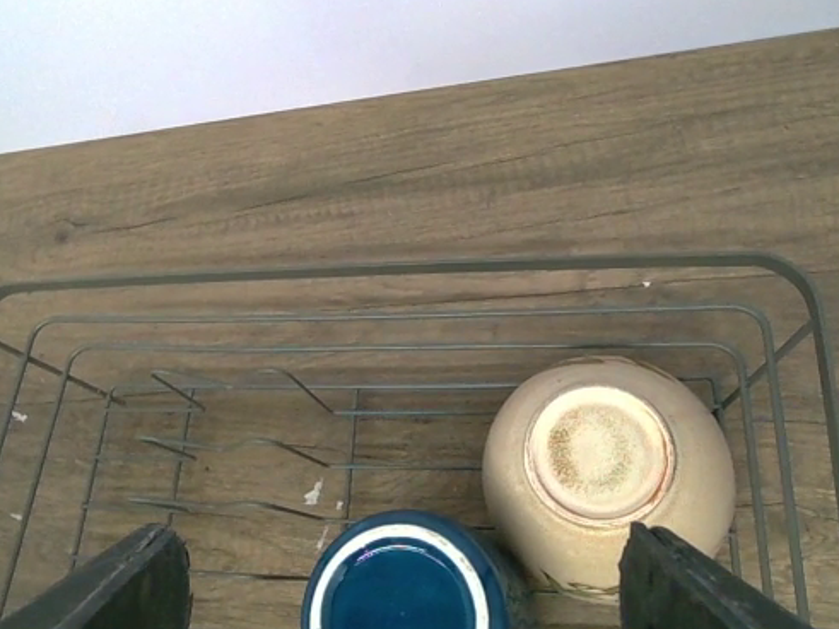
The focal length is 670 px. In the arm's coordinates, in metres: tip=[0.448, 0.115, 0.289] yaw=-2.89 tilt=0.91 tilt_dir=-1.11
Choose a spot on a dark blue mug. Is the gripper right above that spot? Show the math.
Dark blue mug: pixel (417, 609)
Going straight down, the gripper lands at: (527, 616)
Gap right in the image ≈ -0.038 m
Gap up in the image ≈ 0.001 m
Image right, in the arm's axes = (cos(yaw), sin(yaw)) = (cos(-2.89), sin(-2.89)) = (-0.969, -0.249)
Image up, in the arm's axes = (-sin(yaw), cos(yaw)) = (0.249, -0.969)
Move = gap right × image right + gap up × image up = -0.038 × (-0.969, -0.249) + 0.001 × (0.249, -0.969) = (0.037, 0.008) m
New position = tip + move = (0.448, 0.115) + (0.037, 0.008) = (0.485, 0.123) m
Distance to move = √(0.037² + 0.008²) = 0.038 m
Lined up (within 0.02 m)? 0.038 ≥ 0.02, so no
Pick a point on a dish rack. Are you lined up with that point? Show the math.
Dish rack: pixel (253, 411)
Going straight down, the gripper lands at: (527, 616)
Gap right in the image ≈ -0.166 m
Gap up in the image ≈ 0.120 m
Image right, in the arm's axes = (cos(yaw), sin(yaw)) = (cos(-2.89), sin(-2.89)) = (-0.969, -0.249)
Image up, in the arm's axes = (-sin(yaw), cos(yaw)) = (0.249, -0.969)
Move = gap right × image right + gap up × image up = -0.166 × (-0.969, -0.249) + 0.120 × (0.249, -0.969) = (0.191, -0.075) m
New position = tip + move = (0.448, 0.115) + (0.191, -0.075) = (0.639, 0.040) m
Distance to move = √(0.191² + (-0.075)²) = 0.205 m
Lined up (within 0.02 m)? 0.205 ≥ 0.02, so no
